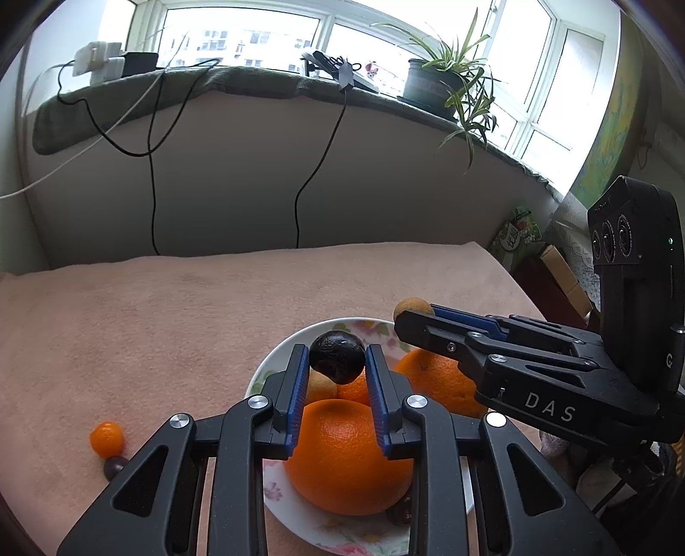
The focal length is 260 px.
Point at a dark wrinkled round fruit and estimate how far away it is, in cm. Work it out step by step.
Location: (337, 357)
Edge pixels: (325, 376), (352, 334)
Apparent span = √((352 − 325)² + (376 − 334)²) = 50 px
Physical span ≈ 2.4 cm
Distance = focal length × physical span ÷ apparent span = 260 × 2.4 ÷ 50 = 12.5 cm
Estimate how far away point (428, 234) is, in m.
0.608
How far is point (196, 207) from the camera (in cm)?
33.8
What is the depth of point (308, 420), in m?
0.120
